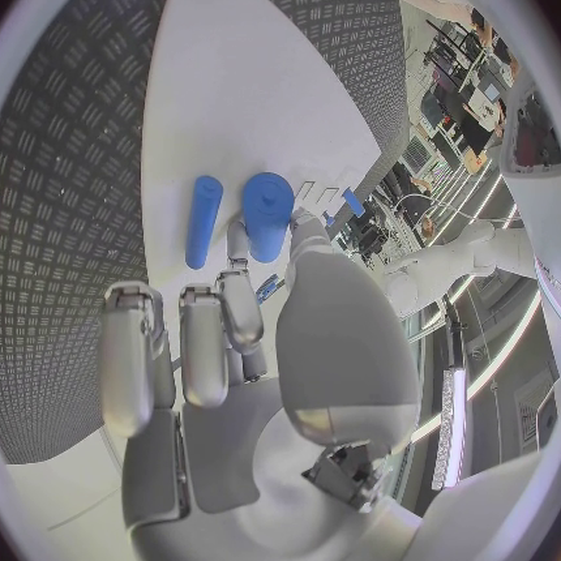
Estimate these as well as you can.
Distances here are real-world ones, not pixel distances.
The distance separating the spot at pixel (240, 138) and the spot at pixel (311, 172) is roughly 0.091 m.
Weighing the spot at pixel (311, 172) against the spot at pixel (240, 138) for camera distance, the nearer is the spot at pixel (240, 138).
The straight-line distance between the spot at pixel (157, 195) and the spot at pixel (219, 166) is 0.034 m.
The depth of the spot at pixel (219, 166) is 0.079 m.
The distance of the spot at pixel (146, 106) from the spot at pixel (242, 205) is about 0.083 m.
